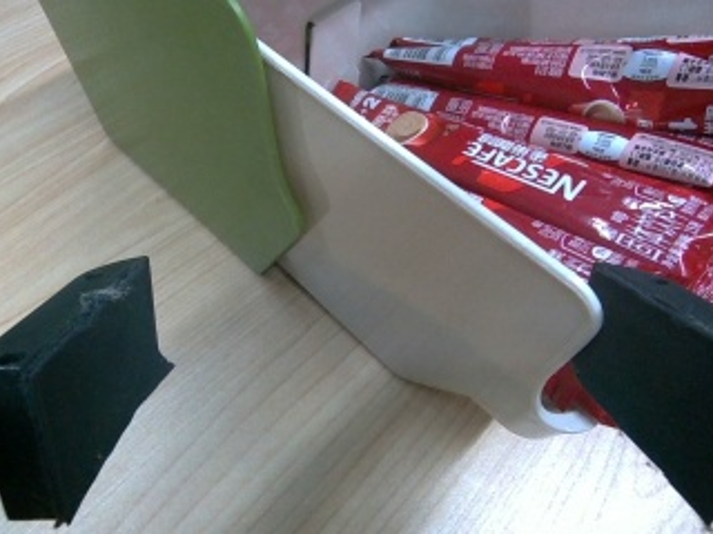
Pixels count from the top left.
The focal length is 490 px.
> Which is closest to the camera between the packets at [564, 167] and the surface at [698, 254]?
the surface at [698, 254]
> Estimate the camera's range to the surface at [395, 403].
18.6 centimetres
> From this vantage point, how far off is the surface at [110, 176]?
22.9 centimetres
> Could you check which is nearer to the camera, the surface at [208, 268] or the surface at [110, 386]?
the surface at [110, 386]
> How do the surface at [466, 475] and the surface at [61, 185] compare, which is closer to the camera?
the surface at [466, 475]
